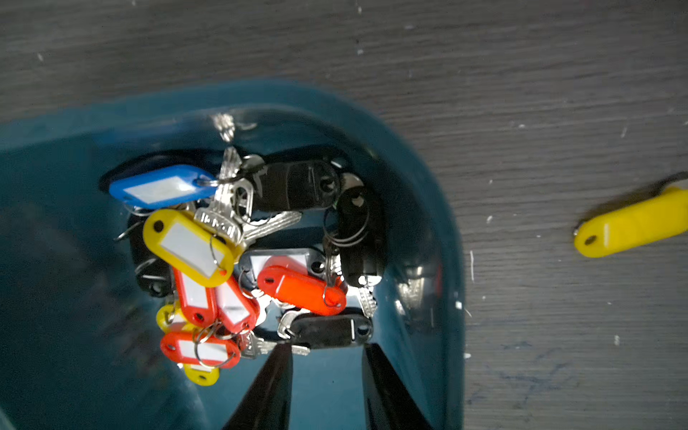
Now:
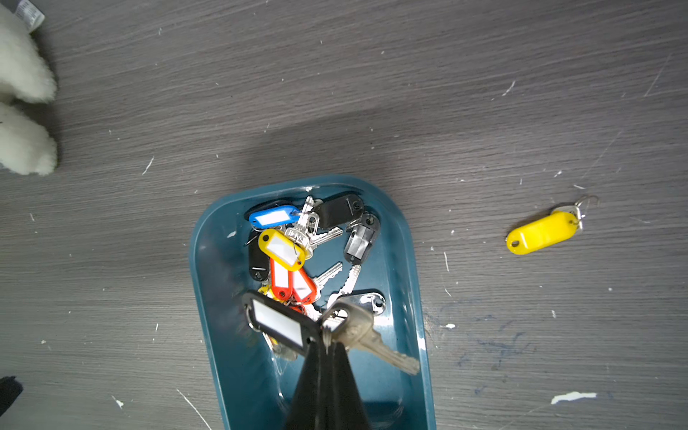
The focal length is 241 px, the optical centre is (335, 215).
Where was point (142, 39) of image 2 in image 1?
out of view
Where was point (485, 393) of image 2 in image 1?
out of view
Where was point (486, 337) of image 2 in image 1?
[513, 370]
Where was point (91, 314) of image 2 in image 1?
out of view
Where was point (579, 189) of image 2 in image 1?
out of view
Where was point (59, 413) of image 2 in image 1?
out of view
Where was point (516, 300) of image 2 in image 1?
[568, 321]
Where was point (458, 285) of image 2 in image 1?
[485, 301]
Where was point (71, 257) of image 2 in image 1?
out of view
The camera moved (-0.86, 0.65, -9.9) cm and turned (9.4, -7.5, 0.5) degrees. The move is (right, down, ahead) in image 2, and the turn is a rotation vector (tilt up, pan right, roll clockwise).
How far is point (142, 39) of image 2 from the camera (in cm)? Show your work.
Same point in image 1: out of view, so can't triangulate
Depth by eye ≈ 24.6 cm
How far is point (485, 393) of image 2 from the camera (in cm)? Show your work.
Same point in image 1: out of view, so can't triangulate
Depth by eye ≈ 21.9 cm
